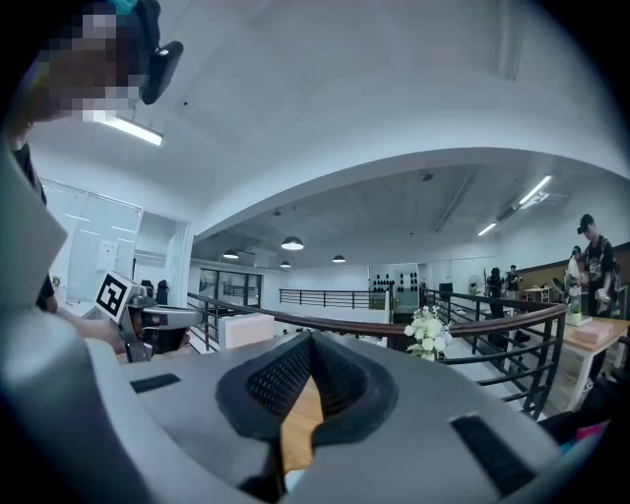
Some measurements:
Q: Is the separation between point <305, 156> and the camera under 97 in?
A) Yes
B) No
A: A
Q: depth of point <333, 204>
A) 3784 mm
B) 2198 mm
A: A
